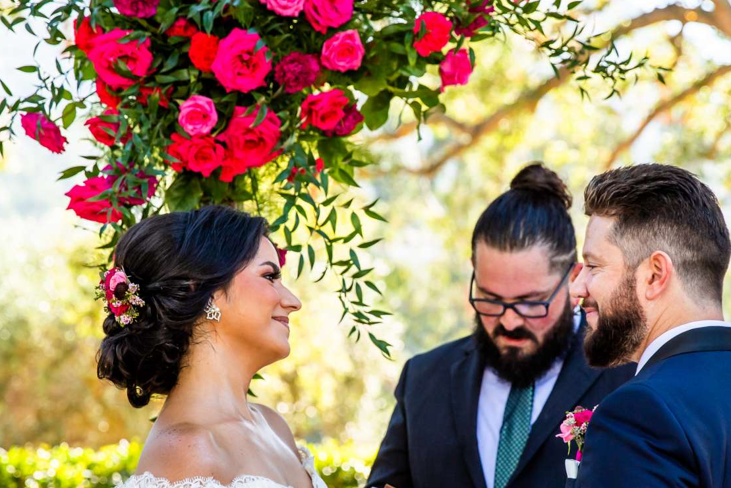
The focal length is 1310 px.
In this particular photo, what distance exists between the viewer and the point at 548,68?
53.3 feet

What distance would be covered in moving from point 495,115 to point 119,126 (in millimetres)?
10526

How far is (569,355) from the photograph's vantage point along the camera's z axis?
10.9ft

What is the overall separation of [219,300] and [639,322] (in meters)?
0.95

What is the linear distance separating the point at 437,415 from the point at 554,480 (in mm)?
375

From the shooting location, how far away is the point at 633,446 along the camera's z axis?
2.19m

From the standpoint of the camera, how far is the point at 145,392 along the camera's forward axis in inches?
114

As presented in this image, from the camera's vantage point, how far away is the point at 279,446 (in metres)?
3.02

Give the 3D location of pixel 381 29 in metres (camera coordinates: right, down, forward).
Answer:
(0.04, -0.51, 3.16)

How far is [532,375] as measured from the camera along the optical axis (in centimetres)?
332

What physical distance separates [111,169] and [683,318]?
1422 millimetres

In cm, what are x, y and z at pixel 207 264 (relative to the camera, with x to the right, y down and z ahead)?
(-35, 4, 288)

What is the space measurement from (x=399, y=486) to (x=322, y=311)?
14878mm

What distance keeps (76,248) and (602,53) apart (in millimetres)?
15012

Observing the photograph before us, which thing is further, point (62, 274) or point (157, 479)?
point (62, 274)

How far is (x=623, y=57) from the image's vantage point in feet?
11.8

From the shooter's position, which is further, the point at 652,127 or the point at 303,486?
the point at 652,127

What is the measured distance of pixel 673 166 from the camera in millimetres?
2325

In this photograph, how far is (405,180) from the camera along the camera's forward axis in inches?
1654

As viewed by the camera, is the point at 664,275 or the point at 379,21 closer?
the point at 664,275

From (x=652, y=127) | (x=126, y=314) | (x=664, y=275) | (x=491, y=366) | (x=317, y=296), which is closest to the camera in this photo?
(x=664, y=275)

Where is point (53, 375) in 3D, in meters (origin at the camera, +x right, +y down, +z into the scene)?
(-4.83, 2.04, 20.38)

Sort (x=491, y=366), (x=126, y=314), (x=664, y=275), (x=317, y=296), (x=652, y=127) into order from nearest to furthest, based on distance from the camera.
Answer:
1. (x=664, y=275)
2. (x=126, y=314)
3. (x=491, y=366)
4. (x=652, y=127)
5. (x=317, y=296)
